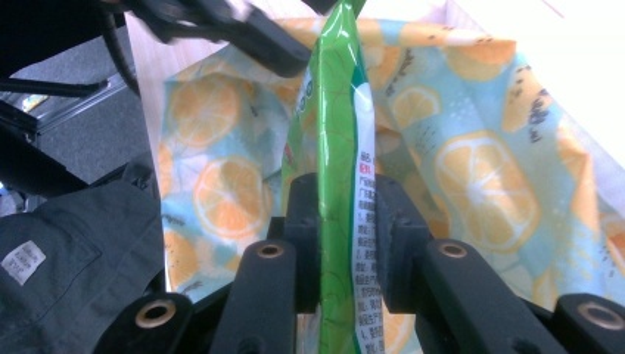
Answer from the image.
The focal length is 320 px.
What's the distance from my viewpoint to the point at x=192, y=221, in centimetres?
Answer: 19.9 cm
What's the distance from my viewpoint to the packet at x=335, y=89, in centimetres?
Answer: 8.7 cm
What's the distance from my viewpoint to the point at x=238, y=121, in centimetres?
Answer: 20.5 cm
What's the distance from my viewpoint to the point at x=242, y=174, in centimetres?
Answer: 20.2 cm
